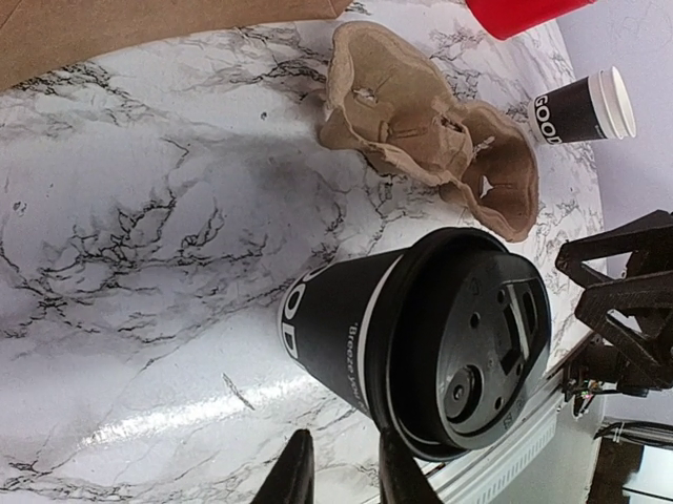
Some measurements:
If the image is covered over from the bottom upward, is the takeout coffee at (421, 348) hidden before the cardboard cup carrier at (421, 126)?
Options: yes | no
yes

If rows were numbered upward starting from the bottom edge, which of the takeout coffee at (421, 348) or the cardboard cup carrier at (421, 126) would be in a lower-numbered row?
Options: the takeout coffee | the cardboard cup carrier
the takeout coffee

